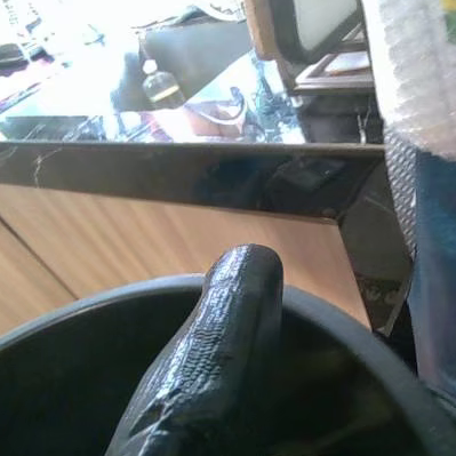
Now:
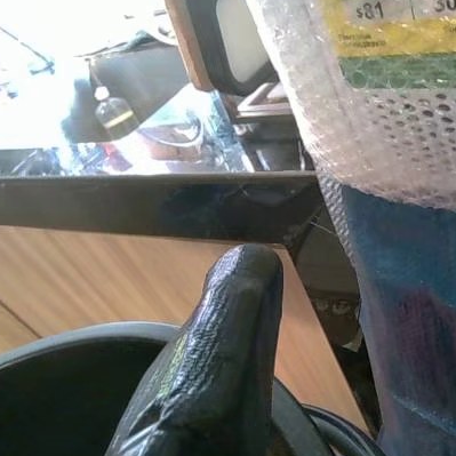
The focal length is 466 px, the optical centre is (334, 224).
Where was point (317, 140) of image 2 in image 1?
[402, 102]
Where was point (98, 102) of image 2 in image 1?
[146, 75]
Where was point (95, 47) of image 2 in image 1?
[145, 22]
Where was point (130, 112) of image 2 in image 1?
[176, 87]
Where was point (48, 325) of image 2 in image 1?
[89, 290]
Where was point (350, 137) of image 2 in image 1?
[442, 99]
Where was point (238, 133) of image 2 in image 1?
[294, 105]
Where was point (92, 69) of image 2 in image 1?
[141, 42]
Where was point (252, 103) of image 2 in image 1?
[310, 75]
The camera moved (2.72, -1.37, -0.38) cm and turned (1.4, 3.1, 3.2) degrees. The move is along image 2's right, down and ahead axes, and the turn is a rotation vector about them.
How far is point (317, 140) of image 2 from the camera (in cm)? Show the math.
In image 1: (402, 102)
Lens distortion: small
Corrected for the turn = (402, 102) rotated by (-1.4, -3.1, -3.2) degrees = (370, 112)
Disparity in x = 370 - 317 = 53 px
Pixels from centre = 370 - 334 = 36 px
Depth = (focal length * move right - pixels from centre * move ahead) / disparity = (466 * 2.72 - 36 * (-0.38)) / 53 = (1267.52 - (-13.68)) / 53 = 1281.2 / 53 = 24.2 cm
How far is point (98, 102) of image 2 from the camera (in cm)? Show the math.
In image 1: (146, 75)
Lens distortion: small
Corrected for the turn = (146, 75) rotated by (-1.4, -3.1, -3.2) degrees = (110, 96)
Disparity in x = 110 - 98 = 12 px
Pixels from centre = 110 - 334 = -224 px
Depth = (focal length * move right - pixels from centre * move ahead) / disparity = (466 * 2.72 - (-224) * (-0.38)) / 12 = (1267.52 - 85.12) / 12 = 1182.4 / 12 = 98.5 cm
